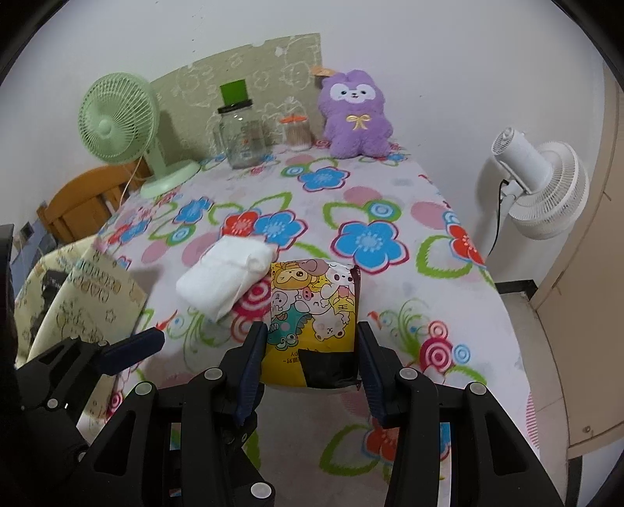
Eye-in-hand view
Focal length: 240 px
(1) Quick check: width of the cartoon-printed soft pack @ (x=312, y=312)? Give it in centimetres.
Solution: 4.2 cm.
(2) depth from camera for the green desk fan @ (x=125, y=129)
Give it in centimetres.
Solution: 30.1 cm.
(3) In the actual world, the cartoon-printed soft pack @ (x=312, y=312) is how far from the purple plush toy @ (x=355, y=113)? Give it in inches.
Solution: 16.3 in.
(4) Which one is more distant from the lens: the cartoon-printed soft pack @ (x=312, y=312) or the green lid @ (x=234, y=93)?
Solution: The green lid.
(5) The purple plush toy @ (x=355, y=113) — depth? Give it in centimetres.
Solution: 37.8 cm.
